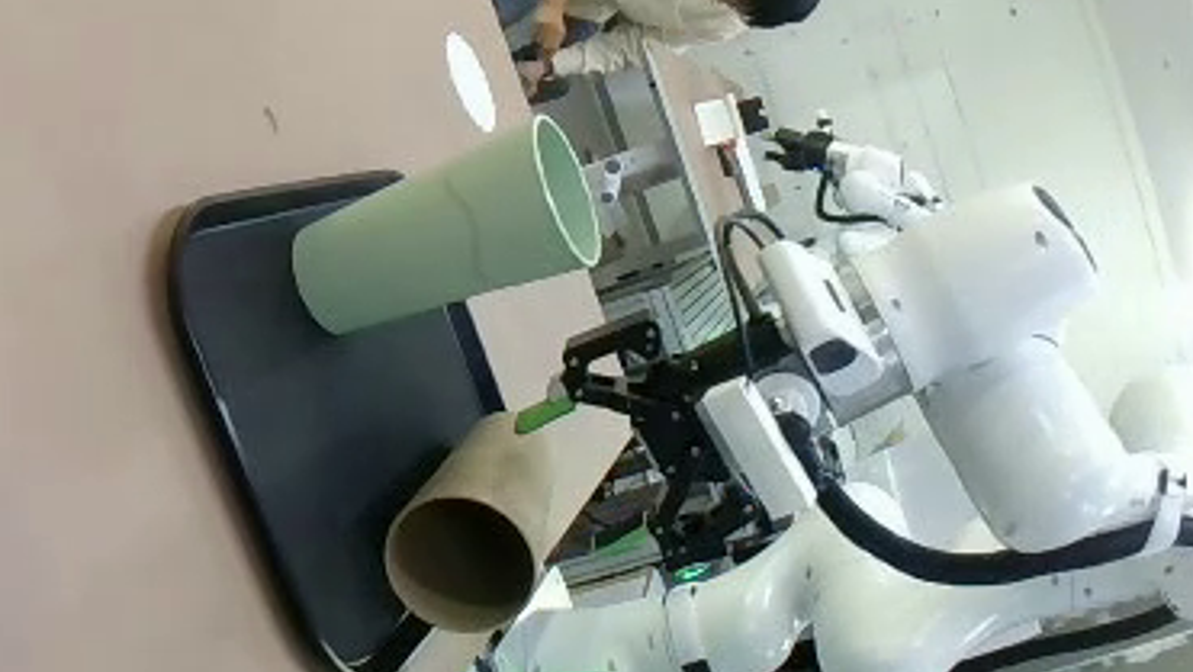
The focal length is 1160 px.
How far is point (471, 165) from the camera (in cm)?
58.8
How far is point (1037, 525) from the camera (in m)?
0.662
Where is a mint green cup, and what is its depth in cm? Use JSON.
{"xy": [500, 217], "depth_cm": 58.4}
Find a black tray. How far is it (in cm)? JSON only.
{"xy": [329, 426], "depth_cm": 62.6}
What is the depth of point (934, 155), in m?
5.007
